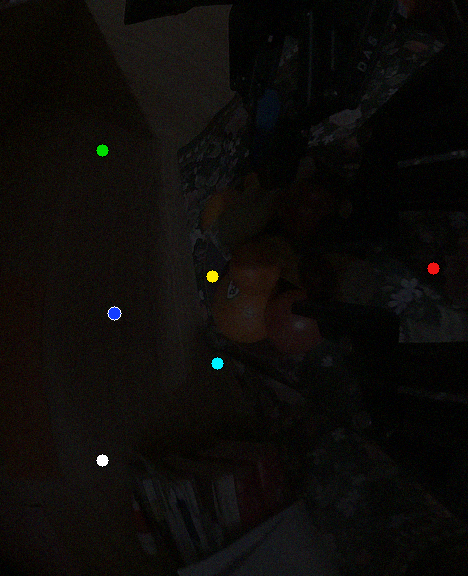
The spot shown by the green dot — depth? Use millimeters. Roughly 307 mm
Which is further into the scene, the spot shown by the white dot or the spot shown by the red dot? The spot shown by the white dot
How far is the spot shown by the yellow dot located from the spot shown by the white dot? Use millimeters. Roughly 244 mm
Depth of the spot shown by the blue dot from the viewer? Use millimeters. Roughly 252 mm
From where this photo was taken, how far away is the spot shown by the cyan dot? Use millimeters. Roughly 312 mm
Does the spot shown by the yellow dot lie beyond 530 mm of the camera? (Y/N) N
